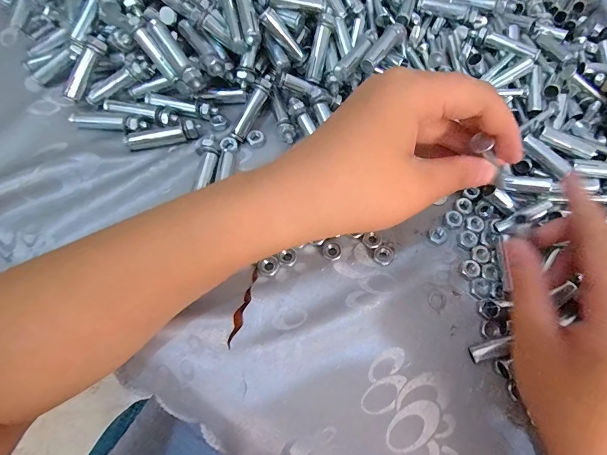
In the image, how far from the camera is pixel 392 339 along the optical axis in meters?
0.22

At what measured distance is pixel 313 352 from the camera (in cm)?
21.5

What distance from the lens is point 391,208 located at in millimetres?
160

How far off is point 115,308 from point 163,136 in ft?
0.46

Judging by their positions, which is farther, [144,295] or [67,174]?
[67,174]

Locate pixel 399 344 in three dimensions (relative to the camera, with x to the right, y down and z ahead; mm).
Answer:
(62, 75, 215)

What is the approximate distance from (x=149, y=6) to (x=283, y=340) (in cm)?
26.0

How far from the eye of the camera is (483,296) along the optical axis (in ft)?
0.73

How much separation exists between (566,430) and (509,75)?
0.792ft

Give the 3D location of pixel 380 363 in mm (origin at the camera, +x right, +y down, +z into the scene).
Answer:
(49, 85, 212)

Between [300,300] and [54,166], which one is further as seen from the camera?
[54,166]

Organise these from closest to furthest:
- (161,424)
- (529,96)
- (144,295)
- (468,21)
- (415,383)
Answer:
(144,295)
(415,383)
(529,96)
(468,21)
(161,424)

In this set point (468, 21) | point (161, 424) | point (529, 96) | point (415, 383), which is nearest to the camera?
point (415, 383)

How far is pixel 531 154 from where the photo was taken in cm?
23.4

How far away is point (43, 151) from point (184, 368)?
19.1 centimetres

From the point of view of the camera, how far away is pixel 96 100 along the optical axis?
285 millimetres

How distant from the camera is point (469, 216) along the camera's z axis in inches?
9.58

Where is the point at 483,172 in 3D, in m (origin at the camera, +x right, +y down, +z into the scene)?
(0.098, -0.030, 0.176)

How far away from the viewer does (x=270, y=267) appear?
0.24 meters

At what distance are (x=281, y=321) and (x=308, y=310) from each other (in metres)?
0.02

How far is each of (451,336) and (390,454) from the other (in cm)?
7.9

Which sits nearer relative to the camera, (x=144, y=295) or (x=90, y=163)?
(x=144, y=295)

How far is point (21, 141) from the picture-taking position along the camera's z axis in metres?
0.28
